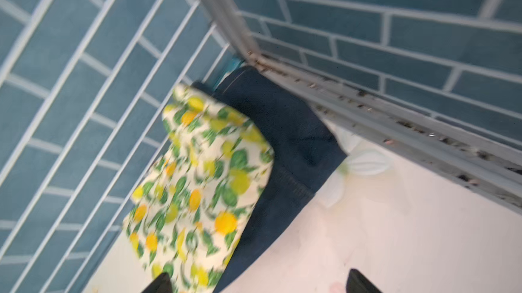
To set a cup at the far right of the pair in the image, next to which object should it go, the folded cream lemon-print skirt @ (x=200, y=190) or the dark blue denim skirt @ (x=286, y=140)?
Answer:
The dark blue denim skirt.
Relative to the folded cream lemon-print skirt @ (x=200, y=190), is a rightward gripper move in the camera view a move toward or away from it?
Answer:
Away from.
